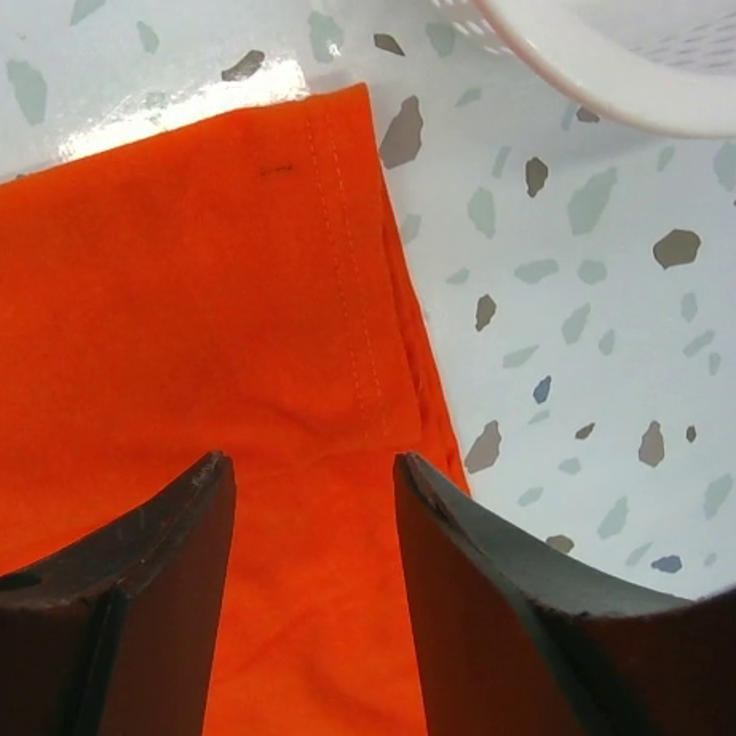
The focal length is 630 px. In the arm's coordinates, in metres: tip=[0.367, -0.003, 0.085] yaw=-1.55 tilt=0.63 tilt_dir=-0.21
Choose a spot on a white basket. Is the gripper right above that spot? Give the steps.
White basket: at (682, 42)
Going straight down, the gripper lands at: (280, 388)
Offset right in the picture ≈ 0.113 m
Offset up in the picture ≈ 0.106 m
Picture right, in the arm's axes = (cos(yaw), sin(yaw)) = (cos(-1.55), sin(-1.55)) = (0.021, -1.000)
Picture up, in the arm's axes = (-sin(yaw), cos(yaw)) = (1.000, 0.021)
Move = offset right × picture right + offset up × picture up = 0.113 × (0.021, -1.000) + 0.106 × (1.000, 0.021) = (0.108, -0.111) m
Target = tip + move = (0.367, -0.003) + (0.108, -0.111) = (0.475, -0.114) m
Length of the move = √(0.108² + (-0.111)²) = 0.155 m
Lined up (within 0.02 m)? 0.155 ≥ 0.02, so no
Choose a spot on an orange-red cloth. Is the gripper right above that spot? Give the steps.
Orange-red cloth: at (23, 350)
Going straight down, the gripper lands at: (280, 388)
Offset right in the picture ≈ -0.083 m
Offset up in the picture ≈ 0.017 m
Picture right, in the arm's axes = (cos(yaw), sin(yaw)) = (cos(-1.55), sin(-1.55)) = (0.021, -1.000)
Picture up, in the arm's axes = (-sin(yaw), cos(yaw)) = (1.000, 0.021)
Move = offset right × picture right + offset up × picture up = -0.083 × (0.021, -1.000) + 0.017 × (1.000, 0.021) = (0.015, 0.083) m
Target = tip + move = (0.367, -0.003) + (0.015, 0.083) = (0.382, 0.080) m
Length of the move = √(0.015² + 0.083²) = 0.084 m
Lined up (within 0.02 m)? 0.084 ≥ 0.02, so no
